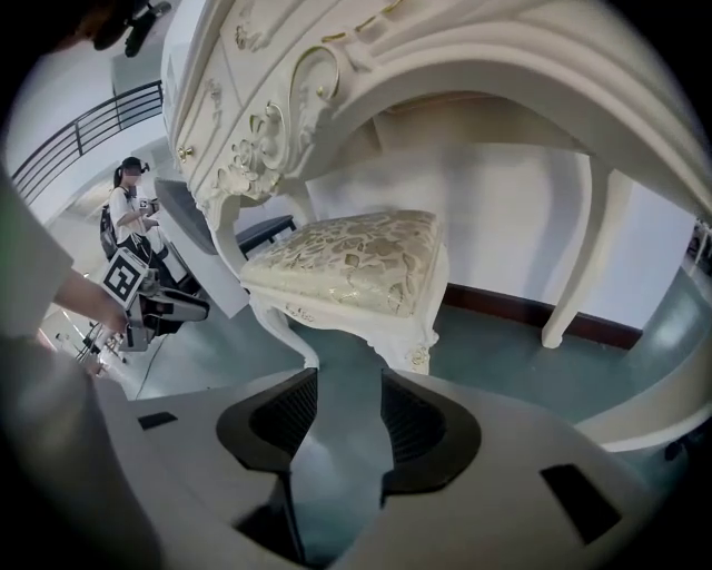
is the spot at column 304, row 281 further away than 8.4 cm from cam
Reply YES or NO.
YES

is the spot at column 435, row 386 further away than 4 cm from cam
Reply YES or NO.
YES

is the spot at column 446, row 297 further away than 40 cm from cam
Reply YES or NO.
YES

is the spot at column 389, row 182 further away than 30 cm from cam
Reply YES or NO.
YES

